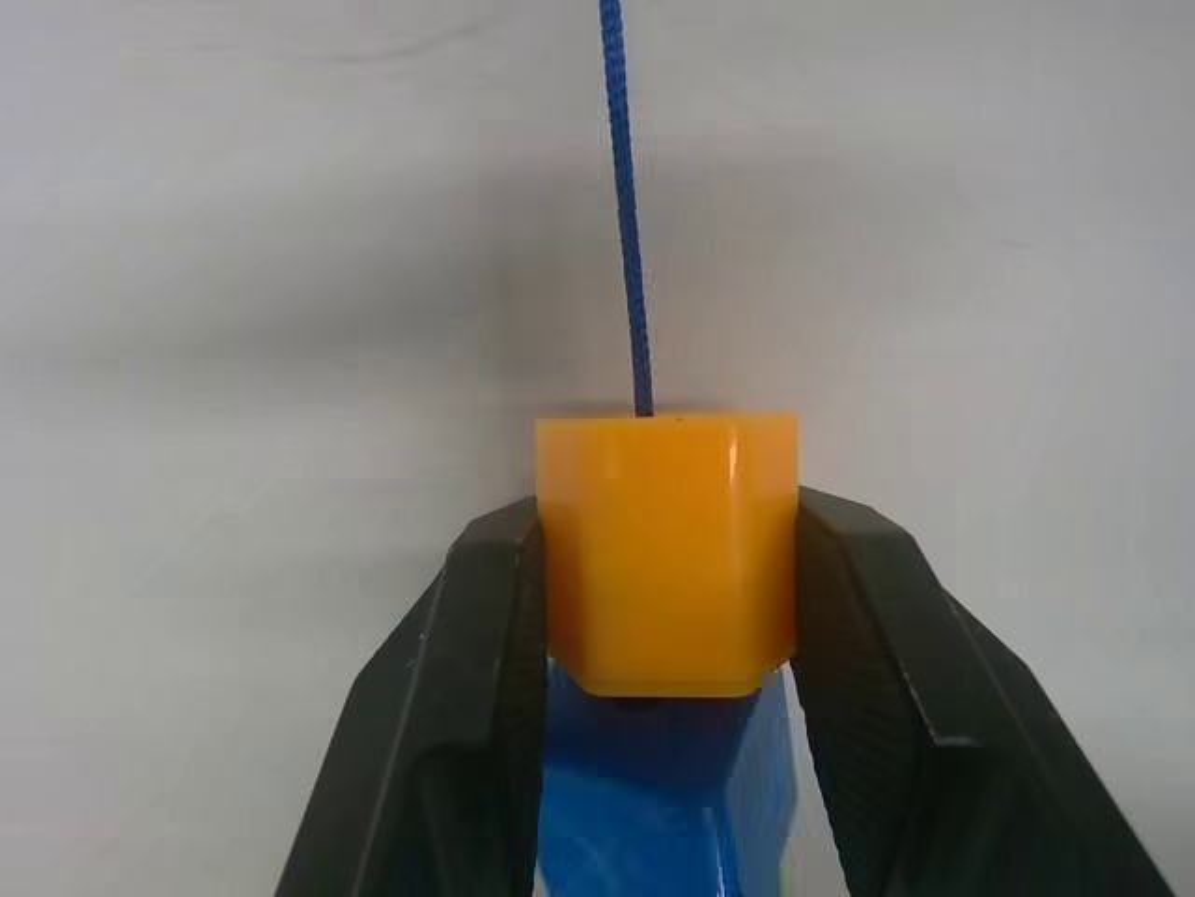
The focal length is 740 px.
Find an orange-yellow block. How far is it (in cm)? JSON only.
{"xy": [669, 554], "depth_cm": 8.1}
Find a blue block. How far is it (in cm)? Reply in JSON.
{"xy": [654, 793], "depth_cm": 8.2}
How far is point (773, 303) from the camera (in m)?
0.10
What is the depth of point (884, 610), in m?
0.07
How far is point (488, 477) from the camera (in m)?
0.12
